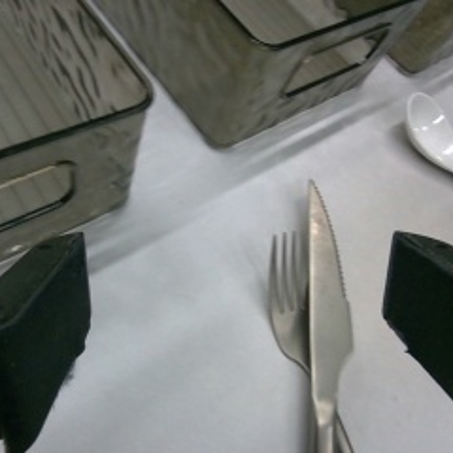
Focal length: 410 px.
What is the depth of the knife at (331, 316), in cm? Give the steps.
Actual size: about 2.1 cm
Edge pixels: (309, 317), (349, 316)
Size in pixels = sqrt((349 - 309)^2 + (317 - 316)^2) = 40 px
Depth = focal length * actual size / size in pixels = 410 * 2.1 / 40 = 21.5 cm
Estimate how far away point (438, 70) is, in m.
0.340
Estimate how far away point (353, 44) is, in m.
0.250
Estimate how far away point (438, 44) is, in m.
0.302
